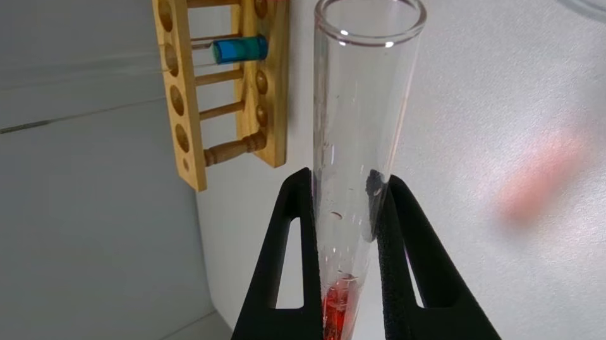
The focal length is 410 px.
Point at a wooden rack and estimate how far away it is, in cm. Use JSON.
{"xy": [259, 77], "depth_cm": 34.3}
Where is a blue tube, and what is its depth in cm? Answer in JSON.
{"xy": [245, 49], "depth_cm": 30.6}
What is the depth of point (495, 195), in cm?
21.9
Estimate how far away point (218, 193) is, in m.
0.54
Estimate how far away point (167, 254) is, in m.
0.64
